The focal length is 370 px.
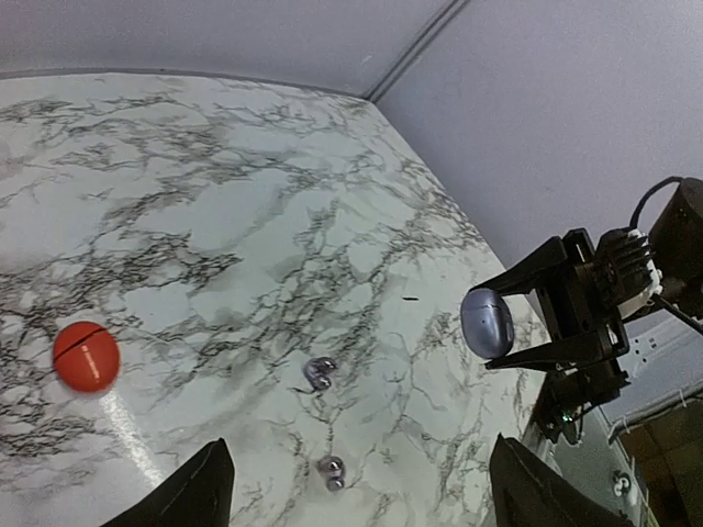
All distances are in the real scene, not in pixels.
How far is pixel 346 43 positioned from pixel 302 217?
44.5 centimetres

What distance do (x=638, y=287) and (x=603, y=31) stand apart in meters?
0.71

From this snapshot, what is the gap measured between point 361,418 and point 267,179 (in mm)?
297

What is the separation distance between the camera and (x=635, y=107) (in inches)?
21.25

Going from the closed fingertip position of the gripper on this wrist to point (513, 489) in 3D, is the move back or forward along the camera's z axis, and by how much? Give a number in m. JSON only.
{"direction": "back", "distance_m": 0.017}

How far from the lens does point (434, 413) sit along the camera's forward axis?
0.39 metres

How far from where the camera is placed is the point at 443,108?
0.79 m

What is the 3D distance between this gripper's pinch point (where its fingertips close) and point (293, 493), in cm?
20.3

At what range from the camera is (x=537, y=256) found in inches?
9.55

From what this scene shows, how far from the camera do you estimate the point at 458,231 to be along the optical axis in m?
0.69

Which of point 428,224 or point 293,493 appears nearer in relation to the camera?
point 293,493

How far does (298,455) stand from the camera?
0.892 feet

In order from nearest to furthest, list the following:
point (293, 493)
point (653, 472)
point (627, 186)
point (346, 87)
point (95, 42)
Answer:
point (293, 493) → point (95, 42) → point (627, 186) → point (346, 87) → point (653, 472)

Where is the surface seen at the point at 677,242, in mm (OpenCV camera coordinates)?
(234, -21, 202)

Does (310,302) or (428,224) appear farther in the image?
(428,224)

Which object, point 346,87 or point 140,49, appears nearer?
point 140,49

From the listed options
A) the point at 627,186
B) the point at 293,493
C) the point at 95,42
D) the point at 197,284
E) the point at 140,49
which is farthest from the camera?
the point at 627,186

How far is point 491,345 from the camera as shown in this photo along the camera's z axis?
0.22 m

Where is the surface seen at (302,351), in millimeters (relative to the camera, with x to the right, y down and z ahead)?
(-51, 74, 333)

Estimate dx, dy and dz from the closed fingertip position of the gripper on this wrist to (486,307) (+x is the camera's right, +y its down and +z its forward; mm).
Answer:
(79, -30, 131)

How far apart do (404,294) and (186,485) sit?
42.0 cm

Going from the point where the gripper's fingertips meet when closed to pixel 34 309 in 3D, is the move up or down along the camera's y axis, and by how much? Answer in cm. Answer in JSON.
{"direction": "up", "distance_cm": 2.5}

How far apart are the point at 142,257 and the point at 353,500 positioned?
0.27 meters

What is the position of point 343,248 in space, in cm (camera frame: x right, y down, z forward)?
(-1.8, -2.7, 45.3)

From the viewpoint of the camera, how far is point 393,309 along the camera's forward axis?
44.6 cm

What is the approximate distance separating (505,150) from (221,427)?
2.435ft

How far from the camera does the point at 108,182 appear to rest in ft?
0.96
